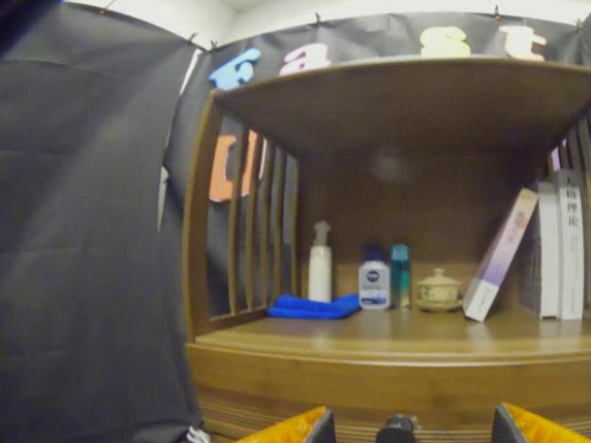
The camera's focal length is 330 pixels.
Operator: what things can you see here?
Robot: wooden shelf, blue cloth, bottles, lidded pot, books, foam-like letters, dark fabric, gripper tips
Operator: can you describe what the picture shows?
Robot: a wooden shelf unit holding a blue cloth, some bottles, a little lidded pot and a few books, with dark fabric and colorful letters behind it and orange gripper tips at the bottom.
Operator: Depth comparison between the surface at (404, 393) and the blue cloth at pixel (313, 307): which is farther?
Robot: The blue cloth at pixel (313, 307).
Operator: How much farther from the camera is the white pump bottle at pixel (319, 264) than the small lidded pot at pixel (437, 291) (millimetres)?
Robot: 136 millimeters.
Operator: Camera distance of the brown wooden cabinet at pixel (418, 388) (millimetres)?
Robot: 263 millimeters.
Operator: Does the round black knob at pixel (397, 434) lie farther from the camera than the point at pixel (418, 331)? (yes/no)
Robot: No.
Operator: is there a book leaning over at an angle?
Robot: yes, on the right
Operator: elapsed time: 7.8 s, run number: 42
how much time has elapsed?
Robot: 7.8 seconds have elapsed.
